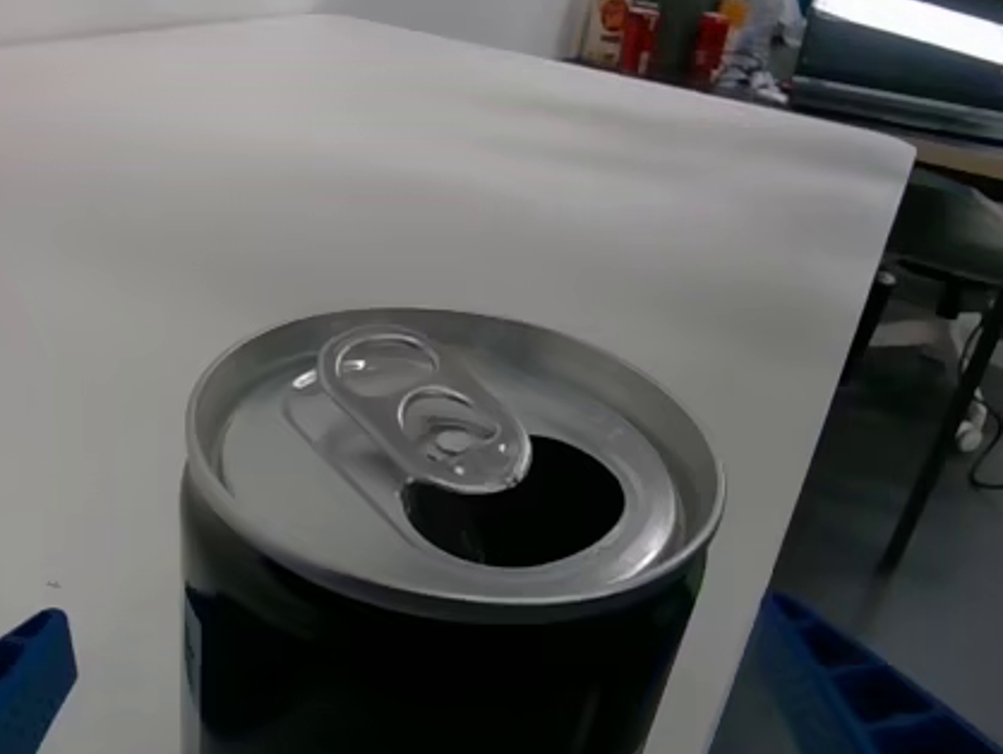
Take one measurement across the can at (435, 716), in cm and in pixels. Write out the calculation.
Physical span: about 4.7 cm
Edge pixels: (183, 716), (653, 716)
Apparent span = 653 - 183 = 470 px
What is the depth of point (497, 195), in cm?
50.5
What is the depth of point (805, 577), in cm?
161.6
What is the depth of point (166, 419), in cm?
27.7
